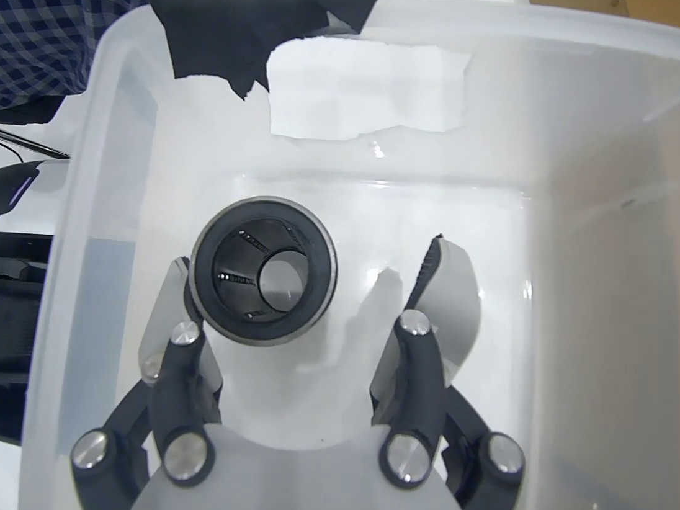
- the black cylindrical bearing - width: 0.05 m.
- the black cylindrical bearing camera depth: 0.17 m.
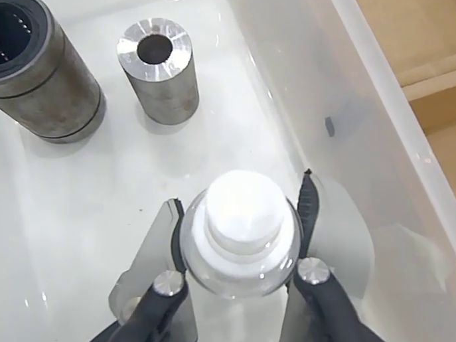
- the small metal cylinder seen at [155, 50] - width: 0.04 m.
- the small metal cylinder seen at [155, 50] camera depth: 0.17 m.
